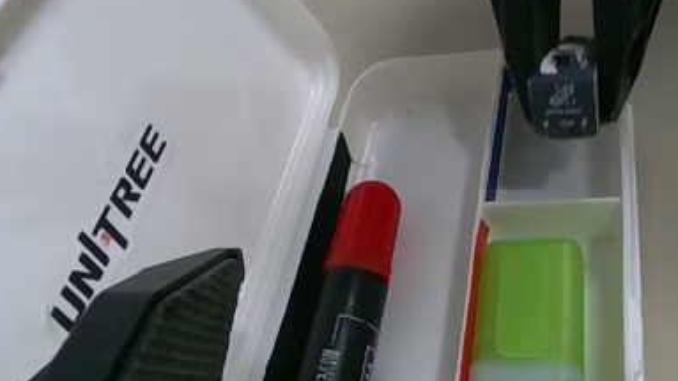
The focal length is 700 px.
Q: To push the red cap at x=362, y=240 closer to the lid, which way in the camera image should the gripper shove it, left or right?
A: right
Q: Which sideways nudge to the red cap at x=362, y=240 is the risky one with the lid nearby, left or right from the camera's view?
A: right
